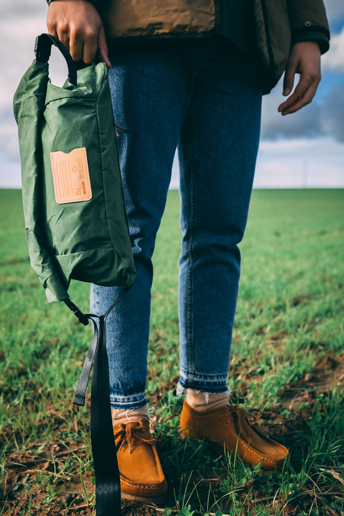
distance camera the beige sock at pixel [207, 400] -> Around 103.6 cm.
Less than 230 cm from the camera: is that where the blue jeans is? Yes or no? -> Yes.
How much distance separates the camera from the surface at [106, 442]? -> Around 81.4 cm.
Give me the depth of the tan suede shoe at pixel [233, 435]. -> Around 99.4 cm.
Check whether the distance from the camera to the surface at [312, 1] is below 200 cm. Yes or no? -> Yes.
